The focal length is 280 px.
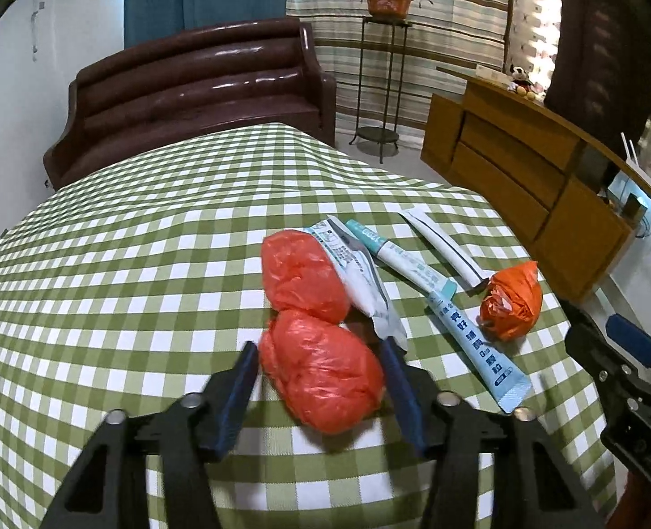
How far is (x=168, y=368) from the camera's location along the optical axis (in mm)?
131

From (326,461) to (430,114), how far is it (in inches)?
71.46

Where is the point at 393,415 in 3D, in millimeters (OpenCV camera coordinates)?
(35, 75, 120)

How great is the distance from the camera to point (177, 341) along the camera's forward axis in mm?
143

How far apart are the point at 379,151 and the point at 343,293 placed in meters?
1.790

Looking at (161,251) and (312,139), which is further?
(312,139)

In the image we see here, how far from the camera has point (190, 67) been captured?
137.2cm

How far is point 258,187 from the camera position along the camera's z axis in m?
0.279

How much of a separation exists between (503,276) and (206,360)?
18.3 cm

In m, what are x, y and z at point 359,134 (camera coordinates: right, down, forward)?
(0.224, -0.860, 1.666)

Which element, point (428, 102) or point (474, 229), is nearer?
point (474, 229)

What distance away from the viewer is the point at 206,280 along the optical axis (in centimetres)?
17.7

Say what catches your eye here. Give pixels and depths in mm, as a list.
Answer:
- green checked tablecloth [114, 291]: 166 mm
- white wrapper [360, 278]: 147 mm
- orange bag [512, 302]: 123 mm
- white tube [443, 251]: 192 mm
- teal-capped tube [400, 260]: 181 mm
- light blue tube [478, 349]: 132 mm

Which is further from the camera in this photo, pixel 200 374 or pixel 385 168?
pixel 385 168

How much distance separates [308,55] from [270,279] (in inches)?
79.25

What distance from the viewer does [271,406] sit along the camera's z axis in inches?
4.79

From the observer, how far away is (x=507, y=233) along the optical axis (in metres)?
0.227

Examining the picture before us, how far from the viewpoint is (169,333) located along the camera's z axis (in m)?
0.147
